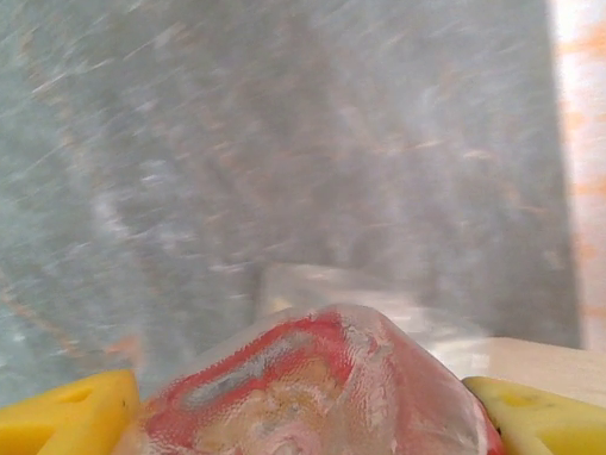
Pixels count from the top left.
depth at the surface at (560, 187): 17.5 inches
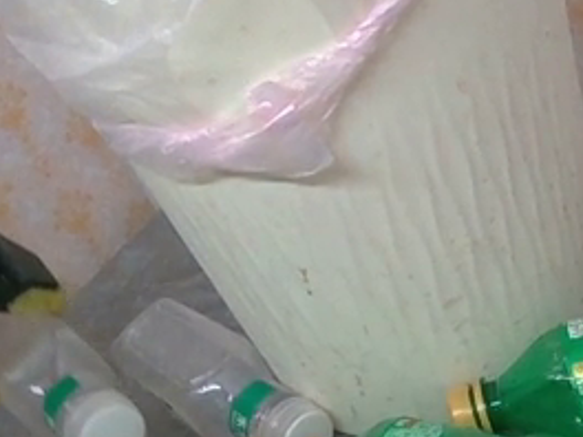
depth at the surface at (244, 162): 14.5 inches
